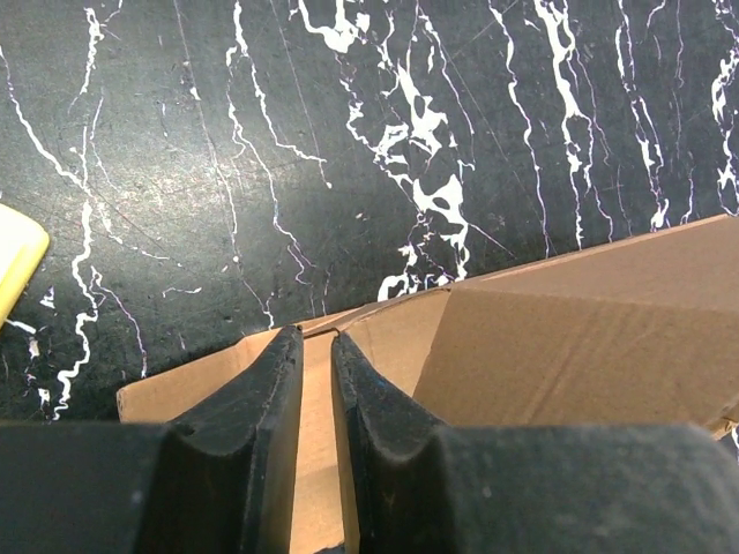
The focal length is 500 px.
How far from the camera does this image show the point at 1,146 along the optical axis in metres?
0.14

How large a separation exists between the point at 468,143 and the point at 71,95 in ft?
0.54

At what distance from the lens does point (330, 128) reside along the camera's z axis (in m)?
0.20

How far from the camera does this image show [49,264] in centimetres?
14.4

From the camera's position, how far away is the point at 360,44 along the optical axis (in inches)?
8.03

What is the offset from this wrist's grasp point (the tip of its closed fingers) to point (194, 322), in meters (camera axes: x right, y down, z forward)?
(-0.044, -0.003, 0.020)

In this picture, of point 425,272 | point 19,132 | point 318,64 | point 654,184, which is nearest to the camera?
point 19,132

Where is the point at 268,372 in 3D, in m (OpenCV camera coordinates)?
(-0.022, 0.020, 0.105)

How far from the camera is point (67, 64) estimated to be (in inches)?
5.79

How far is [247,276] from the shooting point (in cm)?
17.8

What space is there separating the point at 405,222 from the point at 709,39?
27.6 centimetres

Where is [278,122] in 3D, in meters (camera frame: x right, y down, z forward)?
(-0.034, -0.058, 0.185)

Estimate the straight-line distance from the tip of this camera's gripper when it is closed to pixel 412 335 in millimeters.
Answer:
72

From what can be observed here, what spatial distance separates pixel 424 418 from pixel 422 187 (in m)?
0.15

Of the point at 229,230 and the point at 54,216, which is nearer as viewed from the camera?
the point at 54,216

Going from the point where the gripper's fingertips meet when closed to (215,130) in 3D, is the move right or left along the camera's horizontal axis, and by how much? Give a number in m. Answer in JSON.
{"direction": "left", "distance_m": 0.038}

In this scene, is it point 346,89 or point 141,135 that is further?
point 346,89

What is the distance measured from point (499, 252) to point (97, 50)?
0.609 feet

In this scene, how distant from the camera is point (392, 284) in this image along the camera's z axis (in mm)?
212

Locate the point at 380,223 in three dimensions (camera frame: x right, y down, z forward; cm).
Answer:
(0.4, -2.2, 20.9)

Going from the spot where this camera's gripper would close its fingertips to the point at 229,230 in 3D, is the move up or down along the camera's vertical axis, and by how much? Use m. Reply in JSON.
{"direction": "up", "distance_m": 0.036}

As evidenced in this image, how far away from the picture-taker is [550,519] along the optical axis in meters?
0.03

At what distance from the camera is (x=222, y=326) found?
17.3 cm

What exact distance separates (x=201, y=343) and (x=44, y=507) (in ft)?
0.48

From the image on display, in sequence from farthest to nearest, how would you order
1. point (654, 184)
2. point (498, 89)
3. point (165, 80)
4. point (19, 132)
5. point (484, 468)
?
point (654, 184), point (498, 89), point (165, 80), point (19, 132), point (484, 468)

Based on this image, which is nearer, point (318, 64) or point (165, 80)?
point (165, 80)

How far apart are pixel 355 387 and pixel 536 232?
0.615ft
